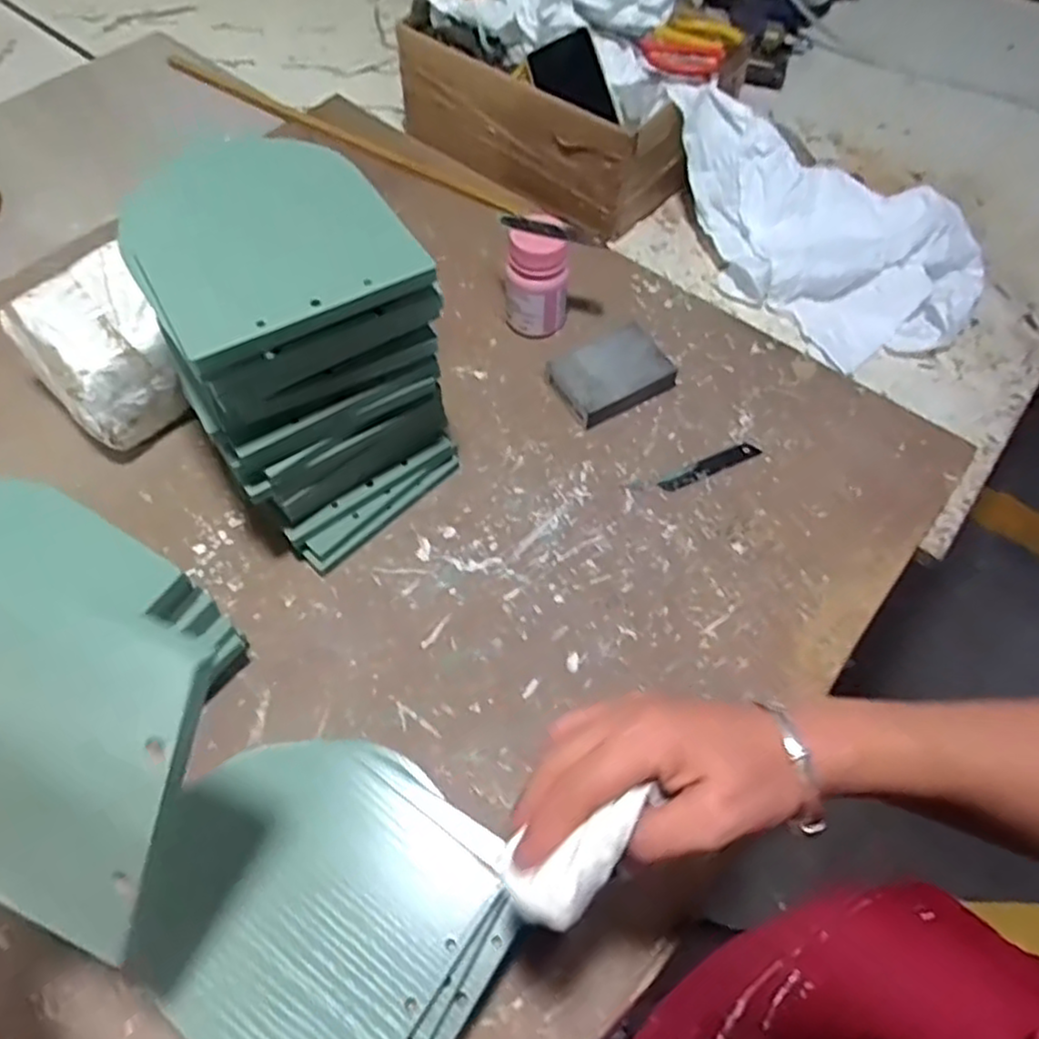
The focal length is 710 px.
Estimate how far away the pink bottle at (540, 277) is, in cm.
64.9
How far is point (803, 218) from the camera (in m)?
0.664
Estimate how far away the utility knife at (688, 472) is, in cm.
61.1
